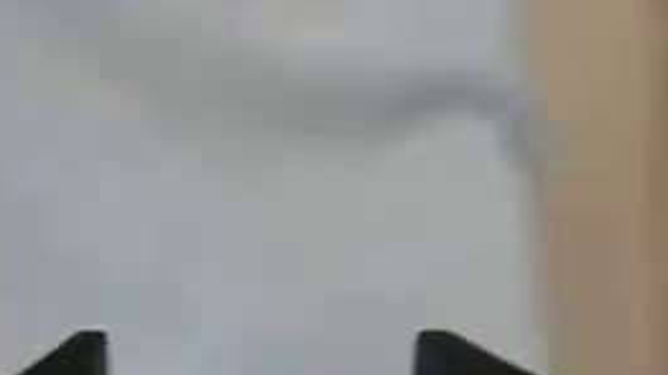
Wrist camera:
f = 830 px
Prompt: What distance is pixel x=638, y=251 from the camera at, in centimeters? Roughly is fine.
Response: About 28cm from the camera.

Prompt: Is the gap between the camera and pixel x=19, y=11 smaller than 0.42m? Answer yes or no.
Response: Yes

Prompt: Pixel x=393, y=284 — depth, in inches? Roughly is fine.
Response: Looks like 10in.

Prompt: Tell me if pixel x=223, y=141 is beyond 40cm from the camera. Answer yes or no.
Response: No

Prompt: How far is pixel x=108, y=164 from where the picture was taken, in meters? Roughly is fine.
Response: Roughly 0.23m from the viewpoint.

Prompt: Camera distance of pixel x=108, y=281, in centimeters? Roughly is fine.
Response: The camera is 21cm from pixel x=108, y=281.

